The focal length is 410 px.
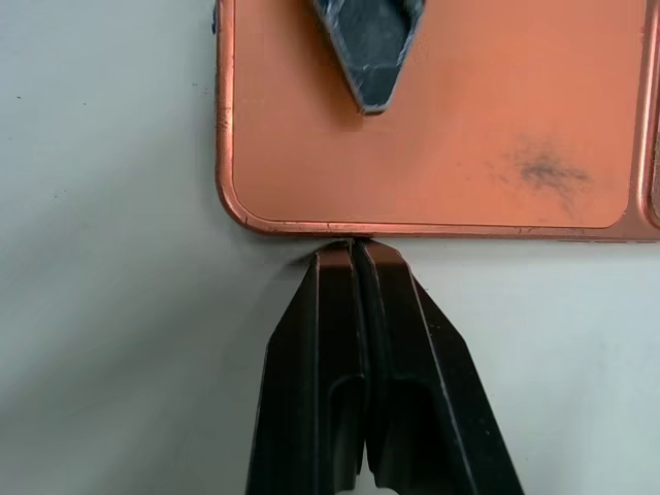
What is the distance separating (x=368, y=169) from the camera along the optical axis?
93 mm

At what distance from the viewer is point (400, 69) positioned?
0.080 m

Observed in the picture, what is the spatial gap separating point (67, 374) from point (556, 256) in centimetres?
12.8

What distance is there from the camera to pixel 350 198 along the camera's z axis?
3.62 inches

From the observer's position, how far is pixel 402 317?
0.066 metres

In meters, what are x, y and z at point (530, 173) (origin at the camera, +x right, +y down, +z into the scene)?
(0.052, -0.018, 0.103)

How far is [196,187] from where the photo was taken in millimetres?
92

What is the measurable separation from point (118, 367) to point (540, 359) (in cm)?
10.9

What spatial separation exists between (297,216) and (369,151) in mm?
22

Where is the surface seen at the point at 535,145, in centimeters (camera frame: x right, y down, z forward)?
(5.3, -2.5, 10.3)

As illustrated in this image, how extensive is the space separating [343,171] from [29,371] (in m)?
0.081

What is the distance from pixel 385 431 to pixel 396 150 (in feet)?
0.198

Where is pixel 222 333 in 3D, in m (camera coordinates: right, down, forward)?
(-0.024, 0.020, 0.094)

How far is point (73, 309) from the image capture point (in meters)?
0.090

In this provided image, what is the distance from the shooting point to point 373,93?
0.264 feet

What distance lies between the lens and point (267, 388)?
57 millimetres

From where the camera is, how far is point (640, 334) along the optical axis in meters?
0.123

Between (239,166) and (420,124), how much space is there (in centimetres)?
4.3
